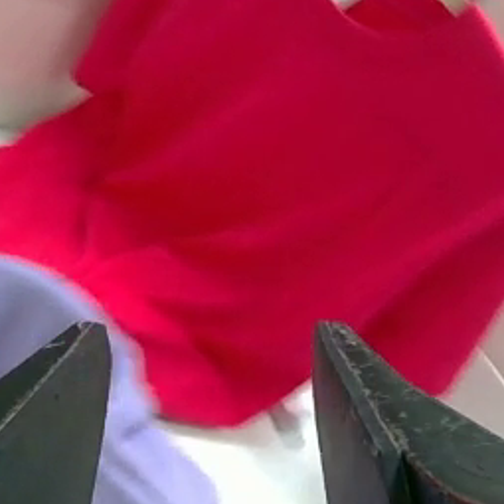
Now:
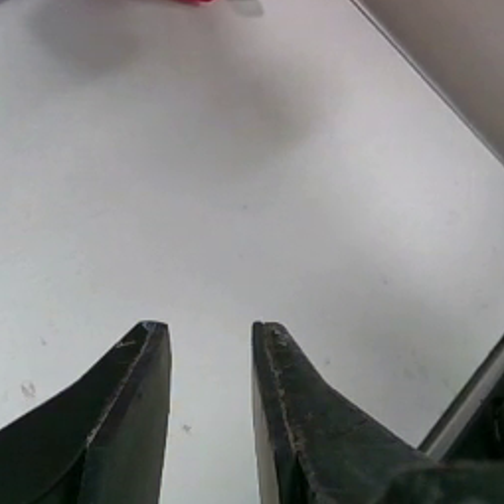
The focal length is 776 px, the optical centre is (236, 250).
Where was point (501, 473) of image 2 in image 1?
on the gripper
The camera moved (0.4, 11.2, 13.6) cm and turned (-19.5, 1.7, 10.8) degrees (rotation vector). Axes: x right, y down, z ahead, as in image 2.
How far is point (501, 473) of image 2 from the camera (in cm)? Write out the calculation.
Match in image 1: it moves with the camera, so can't triangulate
Estimated depth ≈ 3.4 cm
